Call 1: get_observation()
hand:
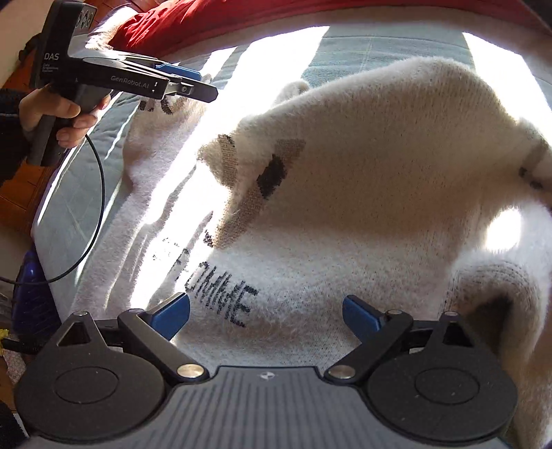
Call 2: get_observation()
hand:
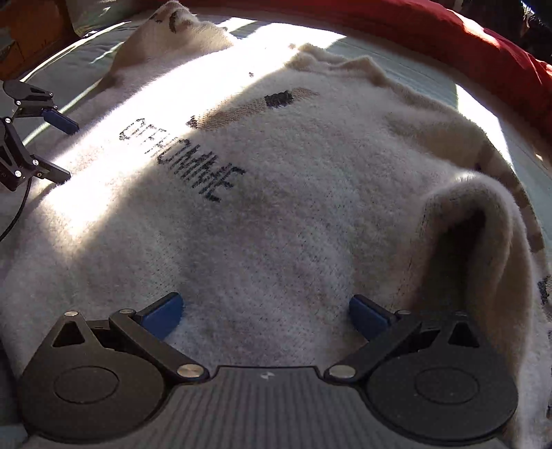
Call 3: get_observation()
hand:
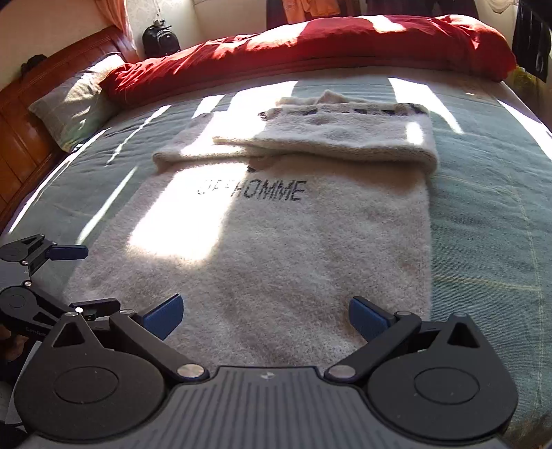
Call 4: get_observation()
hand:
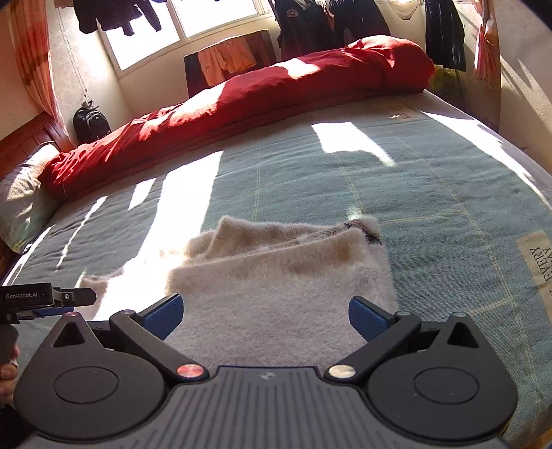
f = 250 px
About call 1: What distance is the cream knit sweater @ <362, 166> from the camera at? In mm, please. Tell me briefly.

About 181mm from the camera.

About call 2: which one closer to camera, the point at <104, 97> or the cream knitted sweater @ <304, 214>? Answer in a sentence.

Pretty sure it's the cream knitted sweater @ <304, 214>.

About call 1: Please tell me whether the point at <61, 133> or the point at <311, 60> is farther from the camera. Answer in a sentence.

The farther one is the point at <311, 60>.

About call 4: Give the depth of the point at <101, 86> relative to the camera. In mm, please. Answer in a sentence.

It's about 1746mm away.

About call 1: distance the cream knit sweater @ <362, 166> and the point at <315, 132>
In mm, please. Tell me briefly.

About 45mm.

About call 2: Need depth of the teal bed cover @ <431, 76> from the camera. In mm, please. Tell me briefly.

Approximately 337mm.

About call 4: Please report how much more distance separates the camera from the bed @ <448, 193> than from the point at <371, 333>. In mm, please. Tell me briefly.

Just about 217mm.

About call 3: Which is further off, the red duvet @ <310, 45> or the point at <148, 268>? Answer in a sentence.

The red duvet @ <310, 45> lies farther out.

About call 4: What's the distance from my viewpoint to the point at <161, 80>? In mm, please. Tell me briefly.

Roughly 2028mm from the viewpoint.

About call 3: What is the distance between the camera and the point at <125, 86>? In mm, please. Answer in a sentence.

The depth is 978mm.

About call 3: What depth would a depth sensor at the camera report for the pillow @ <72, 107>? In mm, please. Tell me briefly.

867mm, roughly.

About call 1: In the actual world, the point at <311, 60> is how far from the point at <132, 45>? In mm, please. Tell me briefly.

Best guess: 981mm.

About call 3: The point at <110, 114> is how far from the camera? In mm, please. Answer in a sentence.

It's 1068mm away.

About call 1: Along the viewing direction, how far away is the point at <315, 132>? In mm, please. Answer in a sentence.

It's 188mm away.

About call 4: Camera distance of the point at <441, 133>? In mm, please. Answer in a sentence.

I'd say 454mm.

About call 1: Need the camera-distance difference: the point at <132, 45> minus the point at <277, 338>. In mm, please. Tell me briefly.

About 607mm further away.

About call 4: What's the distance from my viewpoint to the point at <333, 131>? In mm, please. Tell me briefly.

Approximately 574mm.

